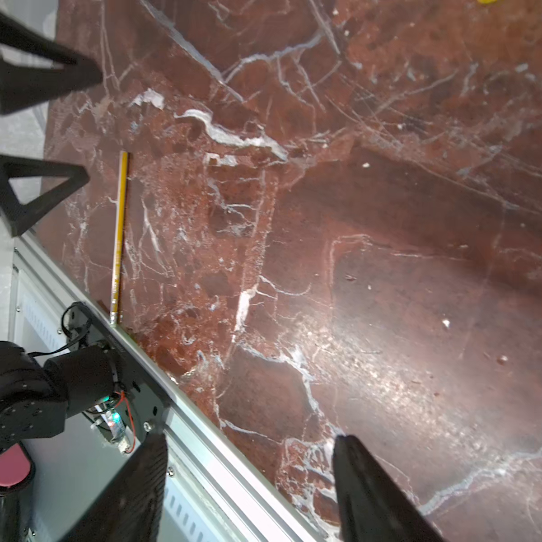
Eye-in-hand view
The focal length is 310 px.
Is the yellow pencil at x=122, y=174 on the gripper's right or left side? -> I'd say left.
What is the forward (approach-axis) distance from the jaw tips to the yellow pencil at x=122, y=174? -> 27.5 centimetres.
